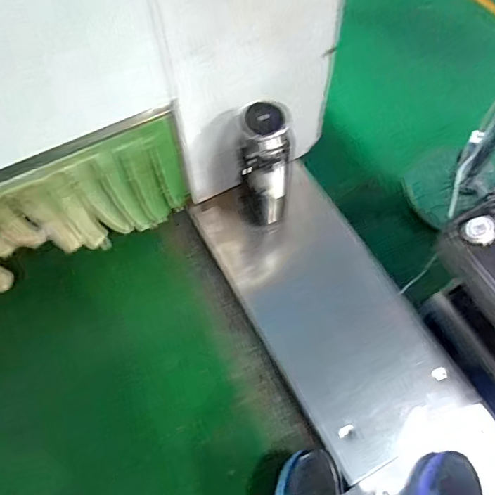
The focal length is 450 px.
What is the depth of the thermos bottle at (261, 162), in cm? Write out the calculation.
Opposite edges: (265, 100), (263, 225)
Physical size ≈ 20.6 cm
Apparent size = √((265 - 263)² + (225 - 100)²) = 125 px
Distance = focal length · physical size / apparent size = 450 · 20.6 / 125 = 74.2 cm
